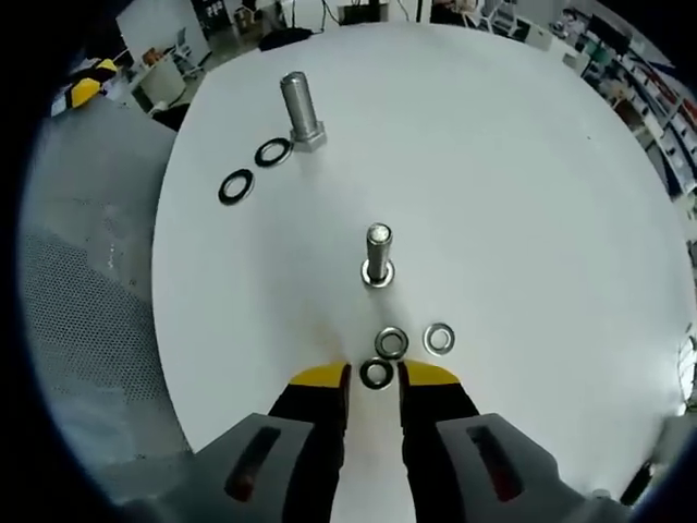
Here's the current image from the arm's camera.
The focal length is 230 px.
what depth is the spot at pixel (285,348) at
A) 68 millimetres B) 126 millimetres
B)
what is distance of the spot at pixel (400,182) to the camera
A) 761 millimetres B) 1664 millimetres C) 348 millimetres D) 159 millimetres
D)
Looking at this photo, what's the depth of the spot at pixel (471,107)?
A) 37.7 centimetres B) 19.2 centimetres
B)
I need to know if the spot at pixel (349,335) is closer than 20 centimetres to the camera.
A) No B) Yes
B)
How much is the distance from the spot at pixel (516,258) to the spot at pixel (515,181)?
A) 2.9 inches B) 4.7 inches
A)
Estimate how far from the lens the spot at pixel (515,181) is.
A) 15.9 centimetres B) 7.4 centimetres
A)
